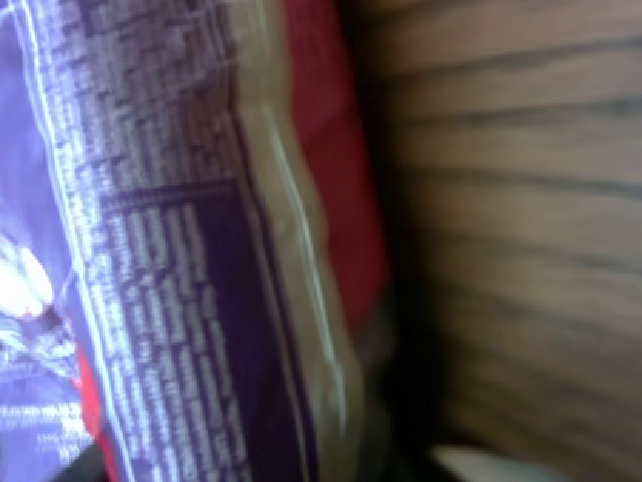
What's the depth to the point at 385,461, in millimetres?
76

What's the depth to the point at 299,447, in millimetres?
61

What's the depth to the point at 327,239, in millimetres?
68

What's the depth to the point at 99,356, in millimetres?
57

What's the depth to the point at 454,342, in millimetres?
80

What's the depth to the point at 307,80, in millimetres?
68

